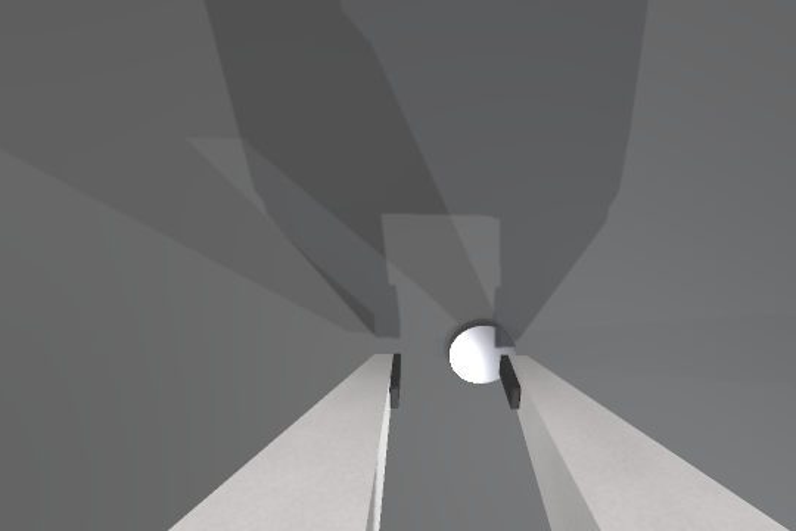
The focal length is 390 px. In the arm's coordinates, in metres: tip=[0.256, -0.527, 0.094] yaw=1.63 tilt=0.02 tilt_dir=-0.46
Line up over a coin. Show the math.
Coin: at (479, 351)
Going straight down, the gripper lands at: (448, 347)
Gap right in the image ~ 0.010 m
Gap up in the image ~ 0.000 m
Image right, in the arm's axes = (cos(yaw), sin(yaw)) = (cos(1.63), sin(1.63)) = (-0.059, 0.998)
Image up, in the arm's axes = (-sin(yaw), cos(yaw)) = (-0.998, -0.059)
Move = gap right * image right + gap up * image up = 0.010 * (-0.059, 0.998) + 0.000 * (-0.998, -0.059) = (-0.001, 0.010) m
Goal = tip + move = (0.256, -0.527) + (-0.001, 0.010) = (0.255, -0.517) m
Distance to move = sqrt((-0.001)**2 + 0.010**2) = 0.010 m
Lined up before moving (within 0.02 m)? 0.010 < 0.02, so yes
